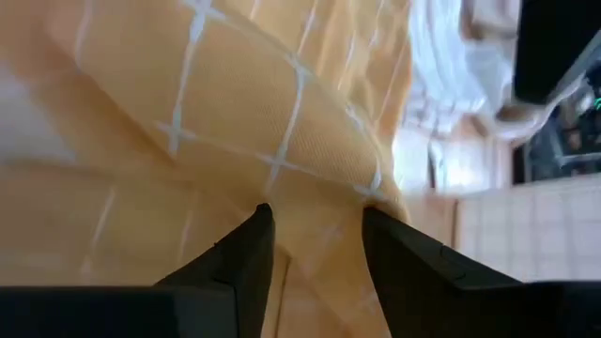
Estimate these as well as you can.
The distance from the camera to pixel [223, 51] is 3.8 in.
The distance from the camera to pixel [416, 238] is 3.1 in.
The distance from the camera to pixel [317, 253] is 5.0 in.
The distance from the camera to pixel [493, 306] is 1.8 in.
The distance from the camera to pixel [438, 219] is 12.0 in.
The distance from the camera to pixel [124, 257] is 4.3 in.
